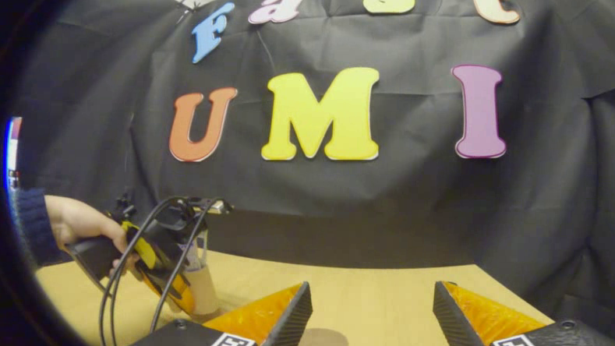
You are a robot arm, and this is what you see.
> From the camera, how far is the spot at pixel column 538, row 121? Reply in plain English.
It's 47.1 cm away.
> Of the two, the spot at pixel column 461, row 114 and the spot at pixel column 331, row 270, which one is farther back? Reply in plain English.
The spot at pixel column 331, row 270 is further.
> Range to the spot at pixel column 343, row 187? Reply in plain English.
69.5 cm or so.
